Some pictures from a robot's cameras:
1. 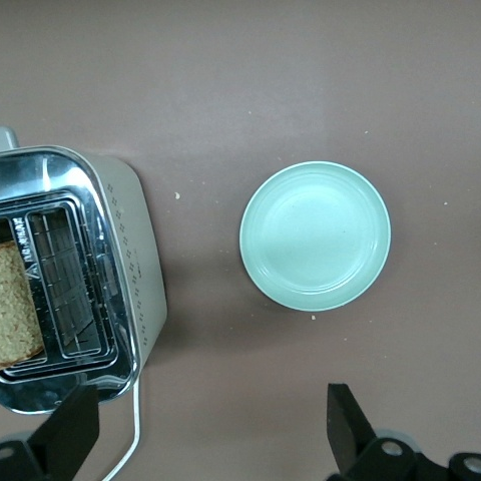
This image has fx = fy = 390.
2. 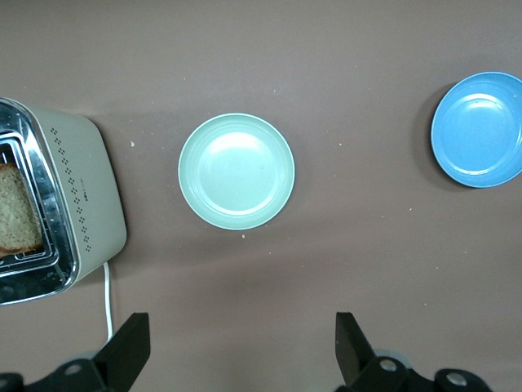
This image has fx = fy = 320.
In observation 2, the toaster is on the left.
